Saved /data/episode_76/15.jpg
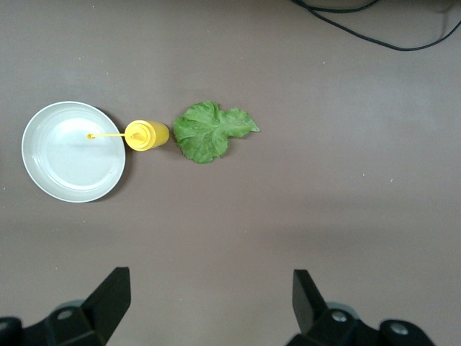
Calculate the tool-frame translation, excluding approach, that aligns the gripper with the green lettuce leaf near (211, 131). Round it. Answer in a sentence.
Translate 1 inch to the left and 4 inches up.
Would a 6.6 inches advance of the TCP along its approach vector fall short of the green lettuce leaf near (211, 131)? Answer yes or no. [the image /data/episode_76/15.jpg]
Yes
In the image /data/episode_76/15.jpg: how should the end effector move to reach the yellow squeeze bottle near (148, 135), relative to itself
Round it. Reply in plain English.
4 inches to the left, 3 inches up and 11 inches forward from the fingertips.
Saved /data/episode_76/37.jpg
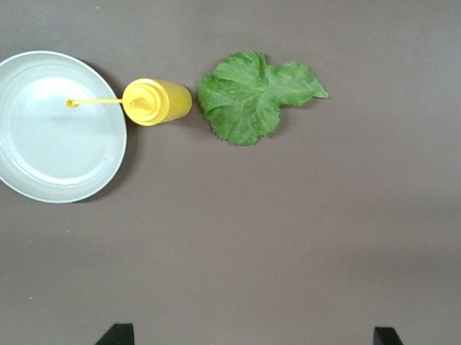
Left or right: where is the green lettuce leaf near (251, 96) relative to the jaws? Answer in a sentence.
I'm going with left.
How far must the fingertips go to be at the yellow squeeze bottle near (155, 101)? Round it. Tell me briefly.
Looks like 12 inches.
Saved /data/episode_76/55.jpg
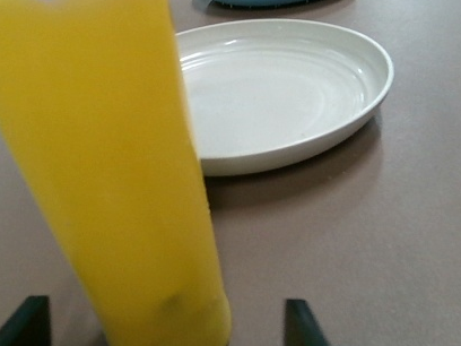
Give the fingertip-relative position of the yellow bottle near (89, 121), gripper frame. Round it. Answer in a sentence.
Move the gripper 0 inches to the left, 3 inches up and 3 inches back.
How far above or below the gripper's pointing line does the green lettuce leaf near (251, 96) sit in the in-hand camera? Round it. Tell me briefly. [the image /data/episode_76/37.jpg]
5 inches up in the wrist view.
